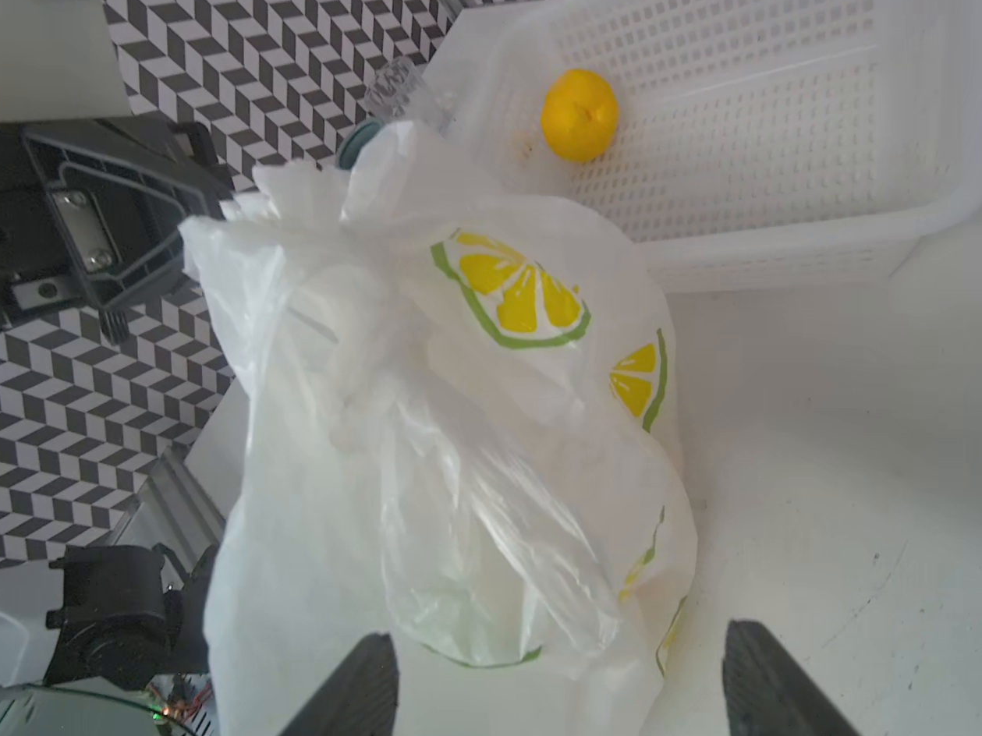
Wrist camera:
Prompt: depth of the white basket @ (798, 47)
Use centimeters.
Response: About 41.7 cm

Prompt: Is the yellow fruit @ (579, 112) more than 4 cm in width? Yes or no?
Response: Yes

Prompt: Not the pixel distance, the real one: how far is the white basket @ (798, 47) from the yellow fruit @ (579, 112)? Use centimeters.
Response: About 17.6 cm

